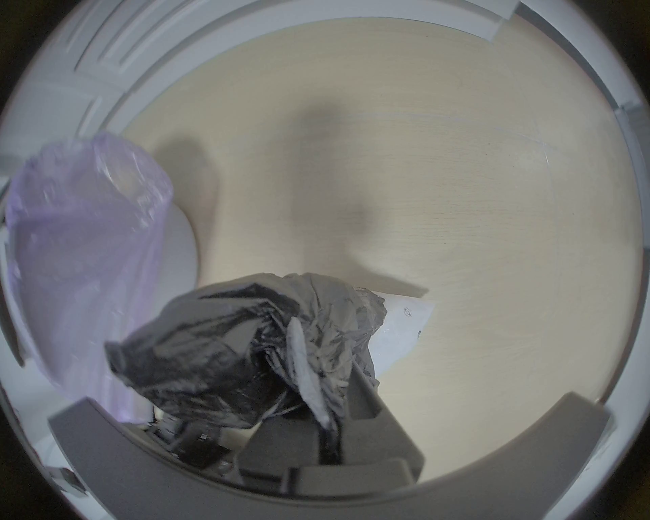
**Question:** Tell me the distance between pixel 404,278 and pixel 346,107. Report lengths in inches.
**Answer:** distance from pixel 404,278 to pixel 346,107 is roughly 8.6 inches

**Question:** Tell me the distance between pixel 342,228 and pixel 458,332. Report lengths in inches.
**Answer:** distance from pixel 342,228 to pixel 458,332 is roughly 7.9 inches

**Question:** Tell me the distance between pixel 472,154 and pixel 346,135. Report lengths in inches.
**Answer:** distance from pixel 472,154 to pixel 346,135 is roughly 6.2 inches

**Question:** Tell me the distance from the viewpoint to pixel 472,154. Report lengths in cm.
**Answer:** The depth of pixel 472,154 is 15.5 centimeters.

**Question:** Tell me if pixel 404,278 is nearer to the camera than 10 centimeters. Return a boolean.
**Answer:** False

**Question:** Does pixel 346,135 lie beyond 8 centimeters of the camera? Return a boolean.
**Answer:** True

